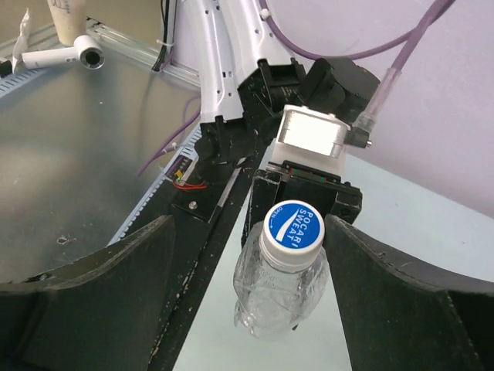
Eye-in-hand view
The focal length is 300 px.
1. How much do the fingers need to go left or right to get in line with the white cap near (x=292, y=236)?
2.1 centimeters right.
